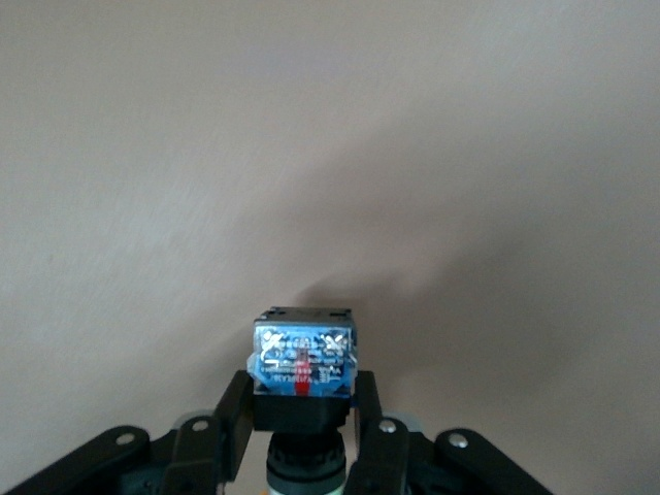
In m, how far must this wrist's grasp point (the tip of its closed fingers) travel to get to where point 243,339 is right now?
0.04

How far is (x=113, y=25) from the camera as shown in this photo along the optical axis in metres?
0.17

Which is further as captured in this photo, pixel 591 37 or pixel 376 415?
pixel 591 37

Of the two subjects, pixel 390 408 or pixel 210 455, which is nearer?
pixel 210 455

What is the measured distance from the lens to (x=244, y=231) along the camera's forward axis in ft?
0.60

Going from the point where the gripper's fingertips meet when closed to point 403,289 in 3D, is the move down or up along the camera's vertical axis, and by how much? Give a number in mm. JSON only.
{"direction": "up", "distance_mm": 41}

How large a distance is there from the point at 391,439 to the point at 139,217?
0.470 ft

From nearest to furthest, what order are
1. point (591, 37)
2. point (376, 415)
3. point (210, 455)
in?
point (210, 455) < point (376, 415) < point (591, 37)

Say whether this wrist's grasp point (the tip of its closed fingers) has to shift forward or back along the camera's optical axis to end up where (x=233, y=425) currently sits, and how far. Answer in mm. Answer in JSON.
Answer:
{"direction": "back", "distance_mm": 40}

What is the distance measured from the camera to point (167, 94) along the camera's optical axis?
17.6 cm

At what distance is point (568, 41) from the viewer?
174 mm

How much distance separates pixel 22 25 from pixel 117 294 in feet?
0.41

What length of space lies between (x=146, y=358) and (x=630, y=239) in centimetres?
23.3

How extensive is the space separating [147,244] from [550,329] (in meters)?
0.19

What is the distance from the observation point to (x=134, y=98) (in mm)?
176

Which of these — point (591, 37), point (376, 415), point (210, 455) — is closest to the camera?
point (210, 455)

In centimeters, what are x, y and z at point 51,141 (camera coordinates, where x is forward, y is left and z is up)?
(17.8, 12.7, 4.8)

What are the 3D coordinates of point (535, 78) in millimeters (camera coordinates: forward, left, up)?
(176, -90, 76)

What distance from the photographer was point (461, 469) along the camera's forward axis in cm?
9.8

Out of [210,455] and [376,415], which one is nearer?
[210,455]

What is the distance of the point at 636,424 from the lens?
0.630ft

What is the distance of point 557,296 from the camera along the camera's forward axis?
0.609 feet

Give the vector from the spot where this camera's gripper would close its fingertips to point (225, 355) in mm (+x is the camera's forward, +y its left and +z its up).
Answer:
(24, 40, 10)

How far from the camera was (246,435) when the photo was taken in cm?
14.7

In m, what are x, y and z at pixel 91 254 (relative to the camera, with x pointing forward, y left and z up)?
(0.183, 0.112, -0.002)

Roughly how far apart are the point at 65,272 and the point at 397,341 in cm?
15.8

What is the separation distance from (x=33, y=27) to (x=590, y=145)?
25.2 centimetres
